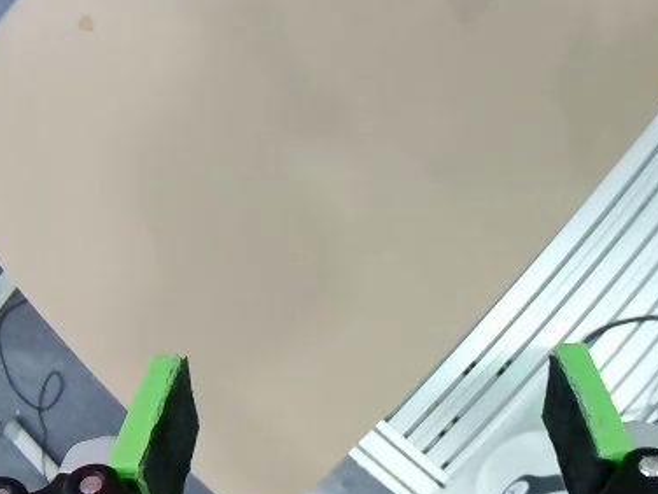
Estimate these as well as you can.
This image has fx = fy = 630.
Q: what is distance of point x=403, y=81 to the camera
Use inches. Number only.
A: 22.6
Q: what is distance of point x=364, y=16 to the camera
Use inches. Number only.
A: 22.6
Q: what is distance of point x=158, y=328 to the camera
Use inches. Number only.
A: 24.3
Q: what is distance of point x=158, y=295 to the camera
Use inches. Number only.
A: 24.2
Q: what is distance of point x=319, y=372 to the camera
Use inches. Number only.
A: 23.4
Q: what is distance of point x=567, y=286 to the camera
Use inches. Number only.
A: 27.2
